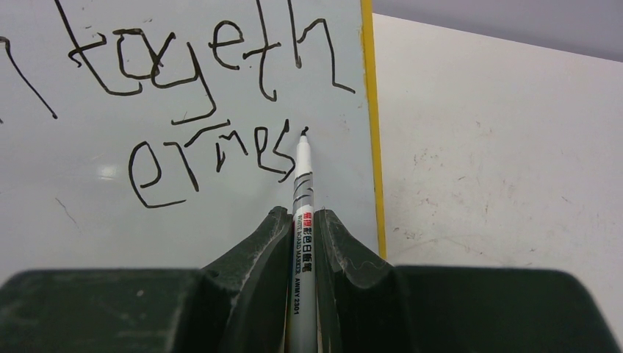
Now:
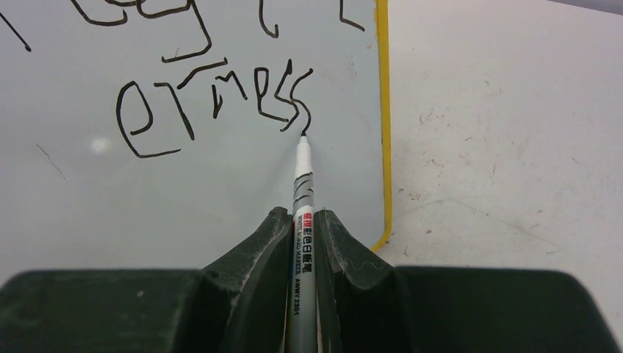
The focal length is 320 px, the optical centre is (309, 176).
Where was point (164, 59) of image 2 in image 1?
[173, 122]
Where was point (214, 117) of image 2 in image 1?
[218, 171]
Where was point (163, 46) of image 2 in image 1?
[173, 111]
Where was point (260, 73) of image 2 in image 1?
[260, 132]
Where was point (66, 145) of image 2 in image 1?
[81, 197]
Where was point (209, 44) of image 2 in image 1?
[213, 108]
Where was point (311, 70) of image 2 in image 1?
[306, 128]
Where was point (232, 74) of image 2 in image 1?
[234, 133]
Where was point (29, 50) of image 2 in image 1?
[55, 117]
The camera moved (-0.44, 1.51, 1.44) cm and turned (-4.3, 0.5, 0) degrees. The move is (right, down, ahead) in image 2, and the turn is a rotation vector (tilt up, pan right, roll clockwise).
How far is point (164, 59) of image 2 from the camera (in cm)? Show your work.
Same point in image 1: (173, 122)
Lens distortion: small
With the camera's turn undone = (173, 122) rotated by (4.3, -0.5, 0) degrees = (168, 97)
Shift in y = 97 − 59 = 38 px
Pixels from centre = 97 − 176 = -79 px
Depth = (focal length × move down − pixels from centre × move ahead) / shift = (320 × 1.51 − (-79) × 1.44) / 38 = (483.2 − (-113.76)) / 38 = 596.96 / 38 = 15.7 cm
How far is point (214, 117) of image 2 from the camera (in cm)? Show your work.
Same point in image 1: (218, 171)
Lens distortion: small
With the camera's turn undone = (218, 171) rotated by (4.3, -0.5, 0) degrees = (215, 147)
Shift in y = 147 − 117 = 30 px
Pixels from centre = 147 − 176 = -29 px
Depth = (focal length × move down − pixels from centre × move ahead) / shift = (320 × 1.51 − (-29) × 1.44) / 30 = (483.2 − (-41.76)) / 30 = 524.96 / 30 = 17.5 cm
